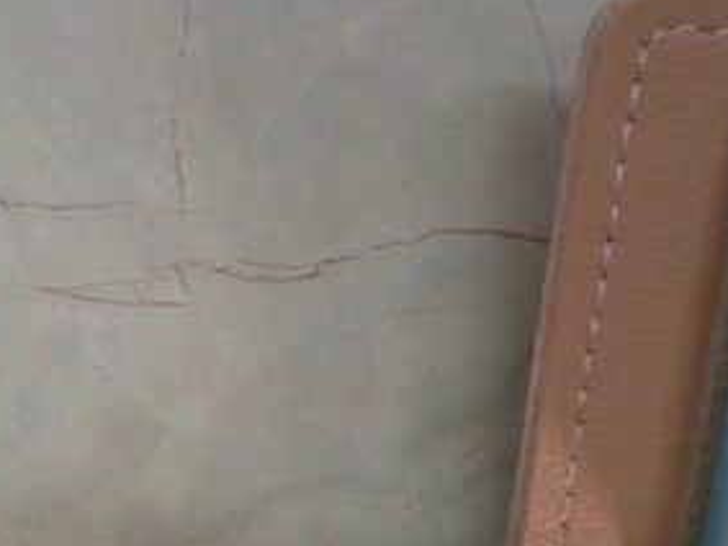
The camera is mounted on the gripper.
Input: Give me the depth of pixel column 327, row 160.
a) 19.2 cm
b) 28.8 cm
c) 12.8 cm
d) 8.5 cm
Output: d
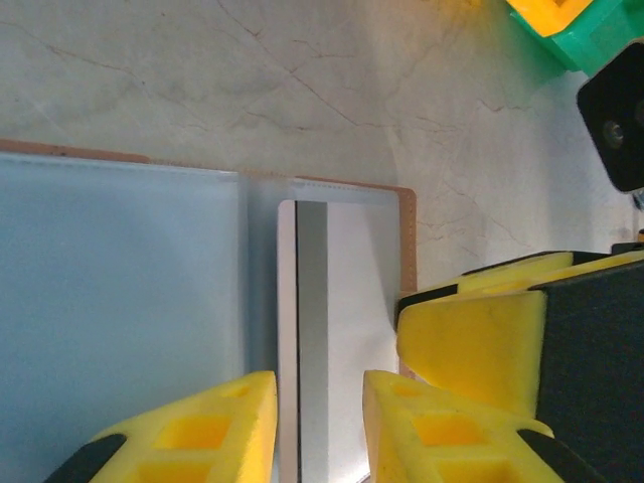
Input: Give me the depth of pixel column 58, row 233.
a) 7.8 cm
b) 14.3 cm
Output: a
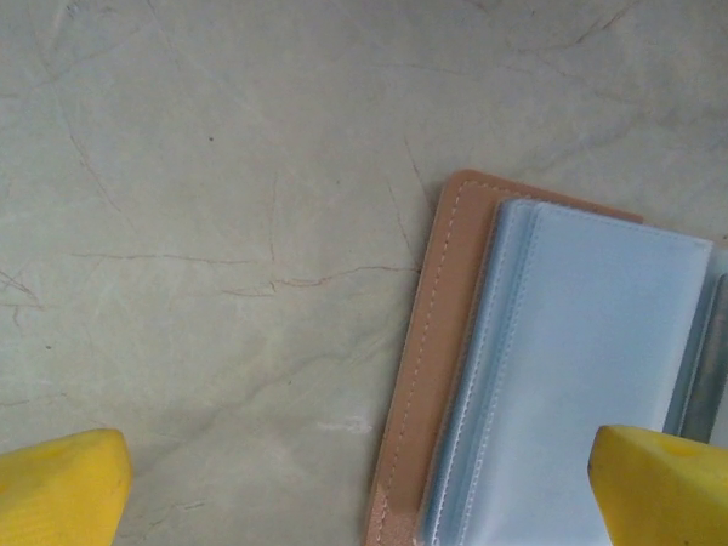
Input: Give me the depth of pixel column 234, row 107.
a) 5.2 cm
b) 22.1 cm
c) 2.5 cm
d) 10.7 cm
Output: d
